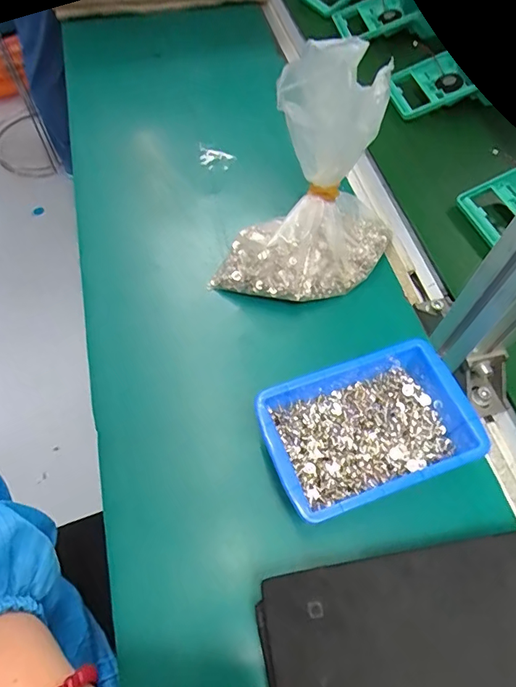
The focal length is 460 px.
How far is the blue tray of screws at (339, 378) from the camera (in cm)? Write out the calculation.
Edges: (273, 466), (462, 391)
Physical size ~ 15.8 cm
Apparent size = sqrt((462 - 273)**2 + (466 - 391)**2) = 203 px
Distance = focal length * physical size / apparent size = 460 * 15.8 / 203 = 35.8 cm
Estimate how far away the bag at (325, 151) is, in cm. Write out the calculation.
Edges: (368, 43), (280, 300)
Physical size ~ 23.1 cm
Apparent size = sqrt((368 - 280)**2 + (300 - 43)**2) = 272 px
Distance = focal length * physical size / apparent size = 460 * 23.1 / 272 = 39.1 cm
